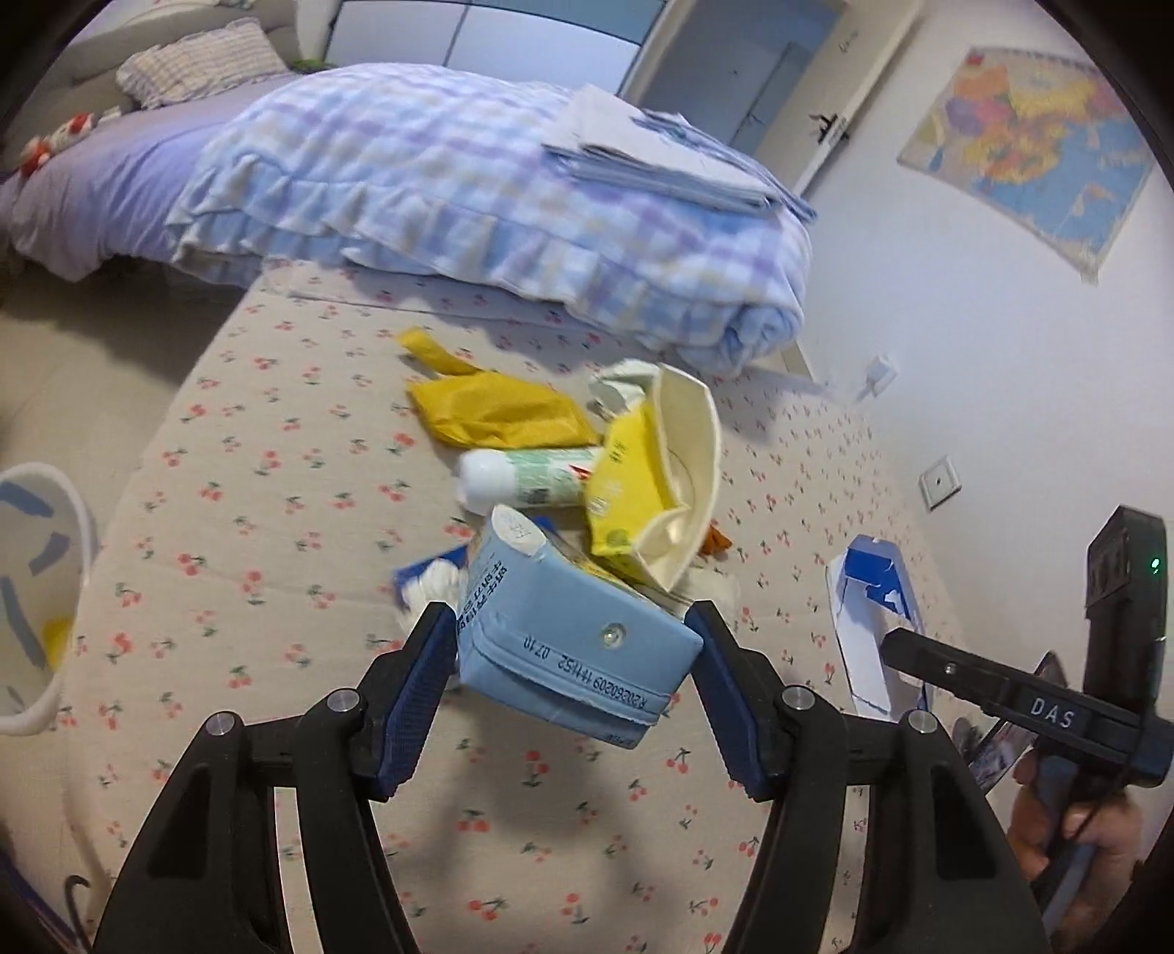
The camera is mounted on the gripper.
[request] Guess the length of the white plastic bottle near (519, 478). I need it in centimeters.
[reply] 7cm
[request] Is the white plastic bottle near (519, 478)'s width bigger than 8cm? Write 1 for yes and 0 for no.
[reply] 0
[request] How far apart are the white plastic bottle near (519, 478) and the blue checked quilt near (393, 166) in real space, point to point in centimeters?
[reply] 32cm
